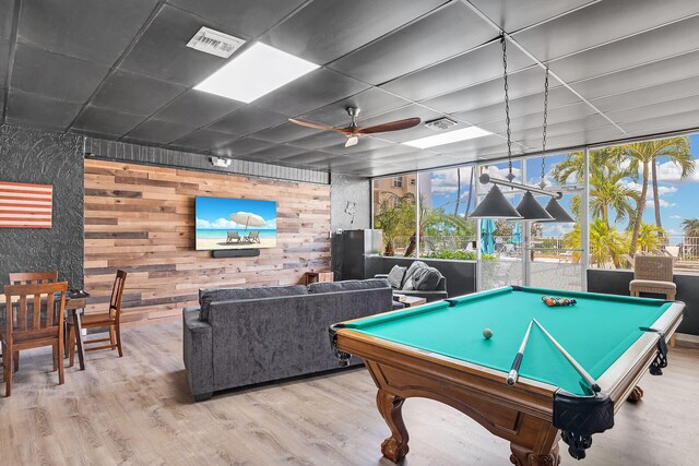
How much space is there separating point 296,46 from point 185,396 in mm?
2959

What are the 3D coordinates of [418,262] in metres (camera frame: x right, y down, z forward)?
(1.20, 0.51, 6.75)

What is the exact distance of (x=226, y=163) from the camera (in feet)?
22.2

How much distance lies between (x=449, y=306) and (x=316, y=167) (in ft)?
17.9

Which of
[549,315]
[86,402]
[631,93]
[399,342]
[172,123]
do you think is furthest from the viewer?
[172,123]

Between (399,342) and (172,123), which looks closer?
(399,342)

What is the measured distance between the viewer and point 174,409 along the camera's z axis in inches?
120

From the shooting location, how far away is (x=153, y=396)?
10.8ft

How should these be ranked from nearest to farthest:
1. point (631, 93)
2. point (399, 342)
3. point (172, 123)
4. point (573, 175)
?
point (399, 342) < point (631, 93) < point (172, 123) < point (573, 175)

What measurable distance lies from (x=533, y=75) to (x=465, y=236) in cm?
481

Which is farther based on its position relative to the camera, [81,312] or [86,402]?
[81,312]

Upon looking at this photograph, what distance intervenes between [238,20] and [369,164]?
200 inches

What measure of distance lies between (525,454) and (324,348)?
2.32 meters

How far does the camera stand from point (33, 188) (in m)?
4.92

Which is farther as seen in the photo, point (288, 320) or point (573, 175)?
point (573, 175)

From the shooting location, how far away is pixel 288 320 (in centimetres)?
357

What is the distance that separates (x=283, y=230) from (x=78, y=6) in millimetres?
5512

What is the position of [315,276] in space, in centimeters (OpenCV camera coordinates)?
(-70, 89, 797)

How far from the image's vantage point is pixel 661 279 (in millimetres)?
4961

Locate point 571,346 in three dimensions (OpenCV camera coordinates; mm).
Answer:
(1133, 579, 1987)

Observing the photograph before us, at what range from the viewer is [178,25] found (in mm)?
2568

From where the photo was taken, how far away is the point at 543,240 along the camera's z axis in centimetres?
654

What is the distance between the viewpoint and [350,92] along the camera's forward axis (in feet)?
12.2
